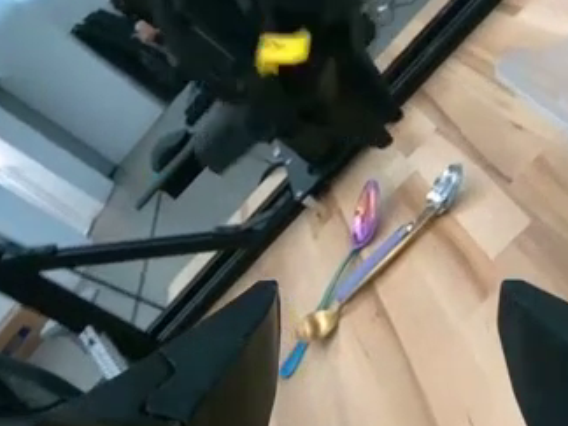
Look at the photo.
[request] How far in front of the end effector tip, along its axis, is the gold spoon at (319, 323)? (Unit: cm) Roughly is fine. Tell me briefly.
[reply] Around 35 cm to go.
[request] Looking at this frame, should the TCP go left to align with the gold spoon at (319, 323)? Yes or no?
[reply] Yes.
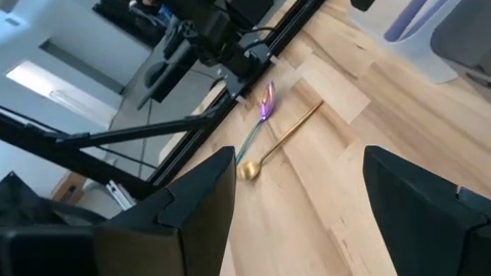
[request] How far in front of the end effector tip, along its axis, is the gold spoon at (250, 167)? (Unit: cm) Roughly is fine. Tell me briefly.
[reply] Around 35 cm to go.
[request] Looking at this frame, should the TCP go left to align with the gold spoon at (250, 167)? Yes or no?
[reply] Yes.
